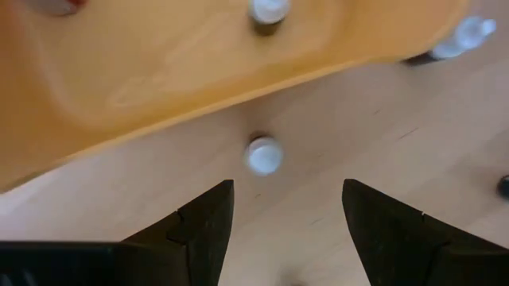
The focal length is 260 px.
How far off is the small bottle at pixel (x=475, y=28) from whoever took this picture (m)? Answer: 0.120 meters
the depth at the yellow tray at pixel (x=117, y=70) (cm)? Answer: 14.3 centimeters
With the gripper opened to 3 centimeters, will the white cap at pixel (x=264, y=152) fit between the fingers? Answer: yes
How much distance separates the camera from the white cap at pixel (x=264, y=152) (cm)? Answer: 12.4 centimeters
